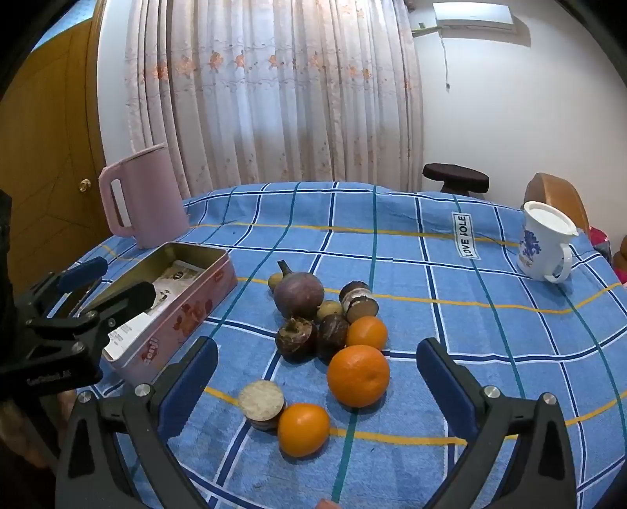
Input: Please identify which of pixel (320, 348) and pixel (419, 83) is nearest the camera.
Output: pixel (320, 348)
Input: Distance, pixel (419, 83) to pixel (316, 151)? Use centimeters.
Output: 156.6 cm
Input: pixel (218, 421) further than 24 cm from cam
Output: nope
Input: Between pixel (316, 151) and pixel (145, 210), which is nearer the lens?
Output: pixel (145, 210)
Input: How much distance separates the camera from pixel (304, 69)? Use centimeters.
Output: 105.4 cm
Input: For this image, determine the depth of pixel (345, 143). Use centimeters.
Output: 147.3 cm
